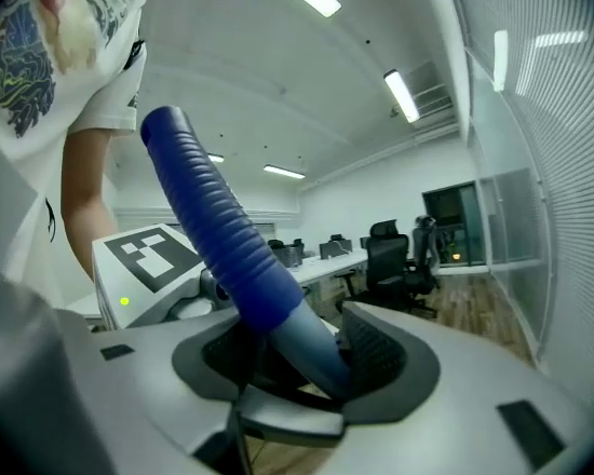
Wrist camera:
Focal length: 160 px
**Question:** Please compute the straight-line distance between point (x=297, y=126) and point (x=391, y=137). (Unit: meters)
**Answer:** 2.202 m.

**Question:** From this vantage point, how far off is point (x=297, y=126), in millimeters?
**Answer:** 3061 mm.

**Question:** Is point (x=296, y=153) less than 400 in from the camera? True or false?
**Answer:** True.

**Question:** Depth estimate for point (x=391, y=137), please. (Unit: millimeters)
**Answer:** 3043 mm.

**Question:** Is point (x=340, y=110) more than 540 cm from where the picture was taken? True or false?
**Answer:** False.

